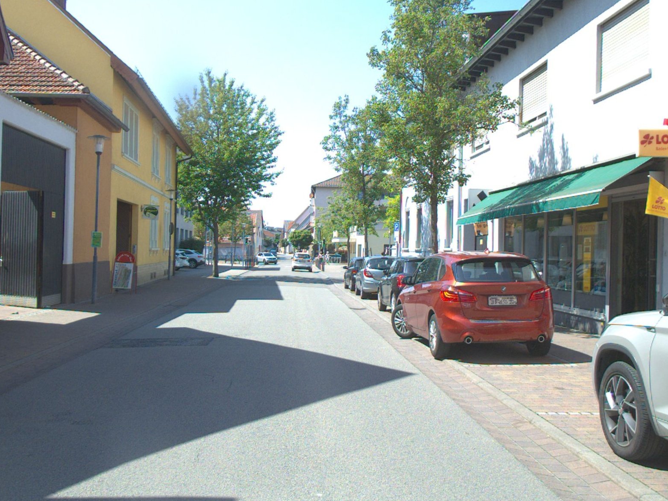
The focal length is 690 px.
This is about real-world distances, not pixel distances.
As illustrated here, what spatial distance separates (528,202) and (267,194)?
31859 mm

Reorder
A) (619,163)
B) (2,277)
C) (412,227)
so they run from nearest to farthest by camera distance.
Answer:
(619,163)
(2,277)
(412,227)

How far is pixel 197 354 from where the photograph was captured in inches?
360

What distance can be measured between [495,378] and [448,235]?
18489 mm

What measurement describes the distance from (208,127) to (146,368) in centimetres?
3279

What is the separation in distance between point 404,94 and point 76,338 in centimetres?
799

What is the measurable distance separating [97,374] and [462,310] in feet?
16.8

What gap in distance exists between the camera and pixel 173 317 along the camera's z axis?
1495 centimetres

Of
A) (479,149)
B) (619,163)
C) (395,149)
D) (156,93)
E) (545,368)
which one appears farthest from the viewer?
(156,93)

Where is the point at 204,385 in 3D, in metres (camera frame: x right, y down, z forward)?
(-1.33, 1.32, 7.06)

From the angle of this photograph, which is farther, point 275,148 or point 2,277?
point 275,148

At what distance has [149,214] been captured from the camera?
29.8 meters

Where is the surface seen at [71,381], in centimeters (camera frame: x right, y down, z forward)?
(-275, 131, 721)

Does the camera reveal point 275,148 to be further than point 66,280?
Yes

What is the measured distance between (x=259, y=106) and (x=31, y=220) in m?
24.7

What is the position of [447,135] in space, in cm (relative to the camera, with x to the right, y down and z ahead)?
(262, -253, 1606)

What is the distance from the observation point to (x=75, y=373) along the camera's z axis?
25.3ft

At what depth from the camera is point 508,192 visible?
1821 cm

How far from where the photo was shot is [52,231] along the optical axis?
58.4ft

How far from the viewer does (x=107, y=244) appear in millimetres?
23324

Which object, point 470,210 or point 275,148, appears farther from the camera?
point 275,148

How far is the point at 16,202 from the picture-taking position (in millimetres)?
17503

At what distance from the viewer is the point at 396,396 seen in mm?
7023
